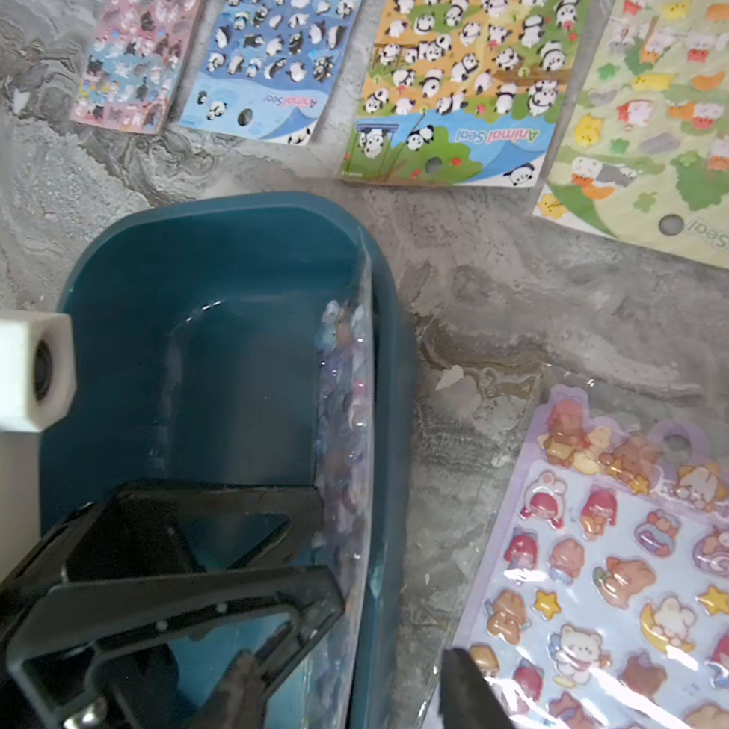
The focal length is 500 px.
Describe the move, relative to the hand, that would put the fingertips at the box located at <209, 277>. A rough figure will do.
left 75 millimeters, up 25 millimeters and forward 185 millimeters
